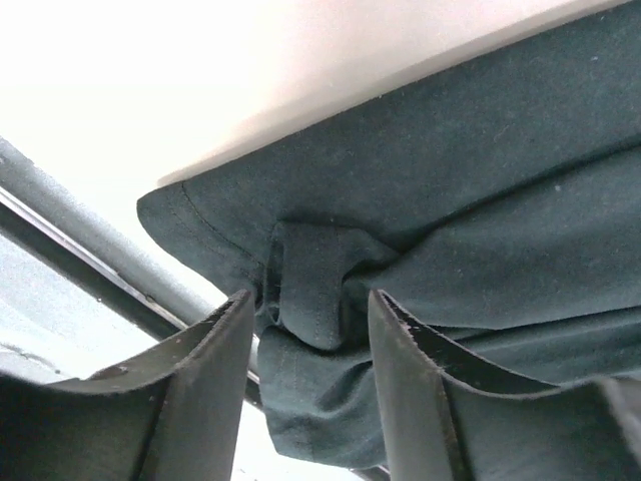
1. Please tell me the depth of the spot at pixel <517, 15> as seen from the camera.
[A] 24.5 cm
[B] 50.3 cm
[C] 12.0 cm
C
2. Estimate how far from the lens the spot at pixel <281, 253> is.
[A] 1.9 cm
[B] 7.6 cm
[C] 15.1 cm
[D] 3.8 cm
C
3. in the picture how much farther away the spot at pixel <77, 261> is than the spot at pixel <133, 163>
[A] 3.9 cm
[B] 1.3 cm
[C] 2.3 cm
[D] 0.8 cm
A
4. What's the z-distance of the spot at pixel <564, 99> from the camera?
[A] 30.1 cm
[B] 12.7 cm
[C] 19.5 cm
[D] 46.4 cm
B
5. How far is the spot at pixel <143, 74> from where the picture was taken?
[A] 3.1 cm
[B] 12.9 cm
[C] 1.5 cm
[D] 6.3 cm
B
6. How far away from the viewer does the spot at pixel <316, 120> sit?
[A] 22.5 cm
[B] 13.9 cm
B
